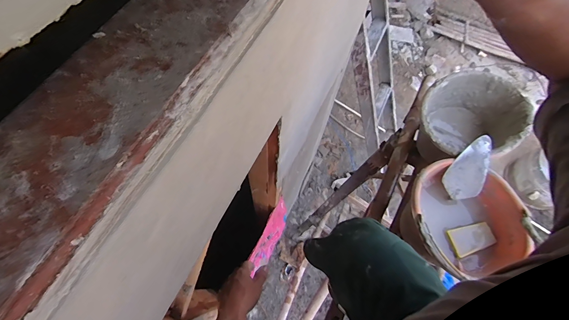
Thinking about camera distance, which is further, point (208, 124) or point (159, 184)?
point (208, 124)

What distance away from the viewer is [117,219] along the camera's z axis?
0.20 m

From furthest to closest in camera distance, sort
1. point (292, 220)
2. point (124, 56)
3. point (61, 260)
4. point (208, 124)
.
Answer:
point (292, 220) → point (208, 124) → point (124, 56) → point (61, 260)

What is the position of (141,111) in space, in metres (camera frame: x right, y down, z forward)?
(-0.106, -0.036, 0.213)

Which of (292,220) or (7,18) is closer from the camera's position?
(7,18)

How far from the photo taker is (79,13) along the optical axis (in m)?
0.27

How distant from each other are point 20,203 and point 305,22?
1.176ft

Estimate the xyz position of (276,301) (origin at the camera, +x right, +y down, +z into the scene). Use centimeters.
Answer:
(-6.5, 108.7, 220.2)

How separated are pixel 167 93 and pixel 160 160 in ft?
0.17

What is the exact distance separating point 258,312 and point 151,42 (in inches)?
89.44

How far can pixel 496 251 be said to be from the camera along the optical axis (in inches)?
27.14

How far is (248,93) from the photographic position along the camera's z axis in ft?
1.06

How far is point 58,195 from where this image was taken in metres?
0.18

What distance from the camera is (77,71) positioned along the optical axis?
0.732 ft

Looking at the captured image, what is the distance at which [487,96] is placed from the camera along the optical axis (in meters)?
0.85

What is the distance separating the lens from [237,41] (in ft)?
0.85

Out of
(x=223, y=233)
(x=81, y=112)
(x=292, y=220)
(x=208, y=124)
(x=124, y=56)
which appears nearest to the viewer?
(x=81, y=112)

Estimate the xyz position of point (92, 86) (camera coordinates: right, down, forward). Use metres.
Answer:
(-0.147, -0.056, 0.219)

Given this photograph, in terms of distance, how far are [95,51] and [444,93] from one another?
0.90 meters

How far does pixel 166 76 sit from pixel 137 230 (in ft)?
0.41

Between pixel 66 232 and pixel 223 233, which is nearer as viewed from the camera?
pixel 66 232

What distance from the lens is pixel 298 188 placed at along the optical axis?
2.51m

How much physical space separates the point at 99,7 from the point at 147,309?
0.32 m
